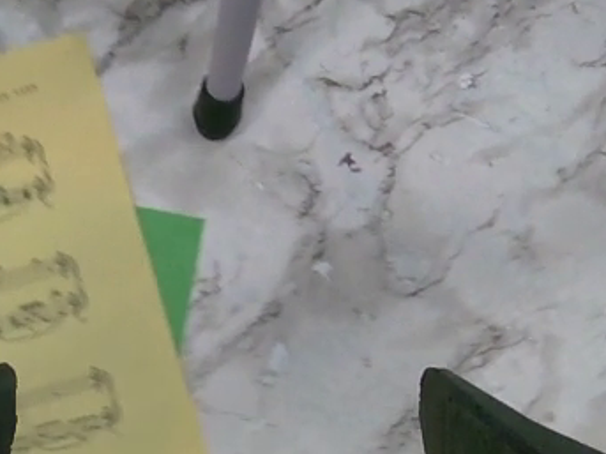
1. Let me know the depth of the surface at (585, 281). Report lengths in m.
About 0.309 m.
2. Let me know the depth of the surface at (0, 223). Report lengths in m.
About 0.279 m.
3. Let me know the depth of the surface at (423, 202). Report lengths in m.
About 0.303 m.
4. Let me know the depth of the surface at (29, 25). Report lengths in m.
About 0.288 m.
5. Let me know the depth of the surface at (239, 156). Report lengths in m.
About 0.294 m.
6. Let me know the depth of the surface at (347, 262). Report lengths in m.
About 0.297 m.
